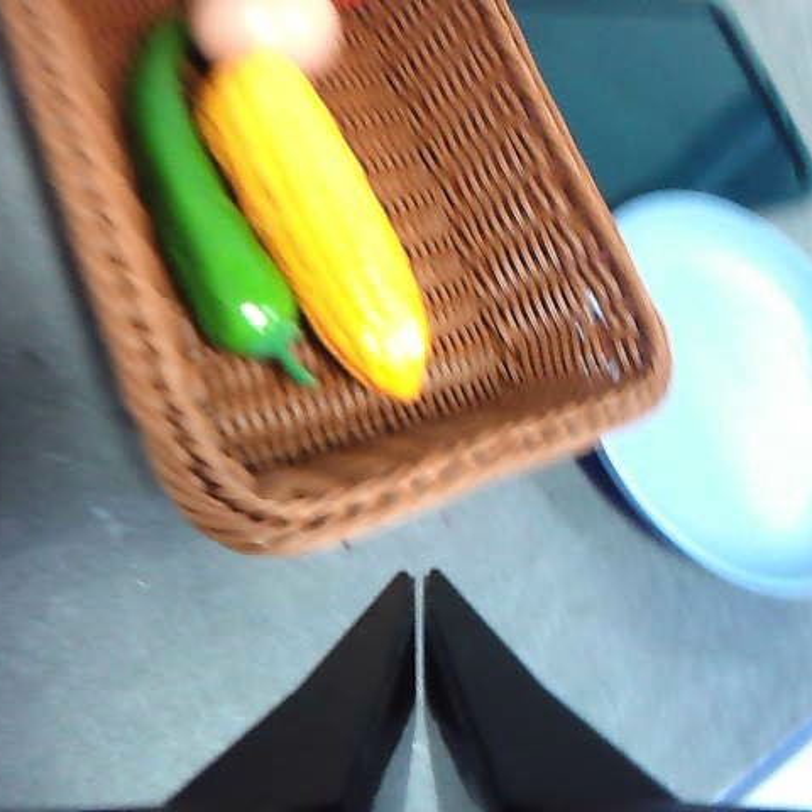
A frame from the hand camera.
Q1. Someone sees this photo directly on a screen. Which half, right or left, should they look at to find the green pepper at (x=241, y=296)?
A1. Left

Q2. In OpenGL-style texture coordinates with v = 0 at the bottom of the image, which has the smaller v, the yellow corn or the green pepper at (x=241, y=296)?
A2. The green pepper

